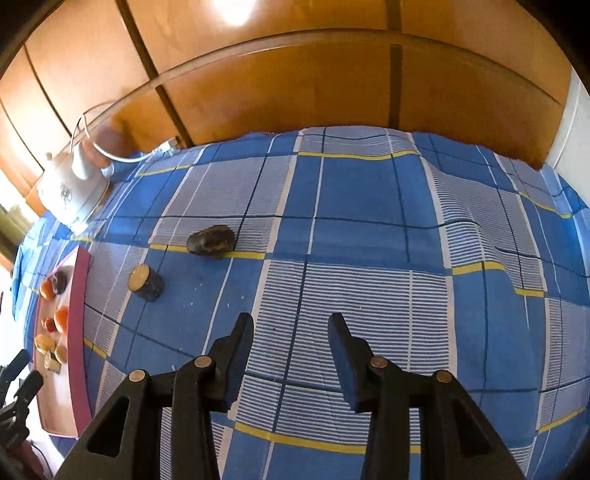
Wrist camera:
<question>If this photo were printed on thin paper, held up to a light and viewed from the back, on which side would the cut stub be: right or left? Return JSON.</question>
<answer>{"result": "right"}</answer>
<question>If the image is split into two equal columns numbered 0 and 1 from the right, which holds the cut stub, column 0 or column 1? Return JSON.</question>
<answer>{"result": "column 1"}</answer>
